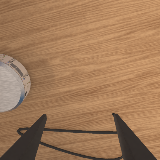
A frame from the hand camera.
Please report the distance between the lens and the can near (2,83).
About 21.1cm.
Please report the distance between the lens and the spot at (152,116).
About 26.9cm.
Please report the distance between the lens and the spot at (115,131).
About 28.2cm.
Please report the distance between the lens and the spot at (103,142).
About 29.7cm.
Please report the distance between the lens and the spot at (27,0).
About 20.1cm.
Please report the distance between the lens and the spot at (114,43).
About 21.9cm.
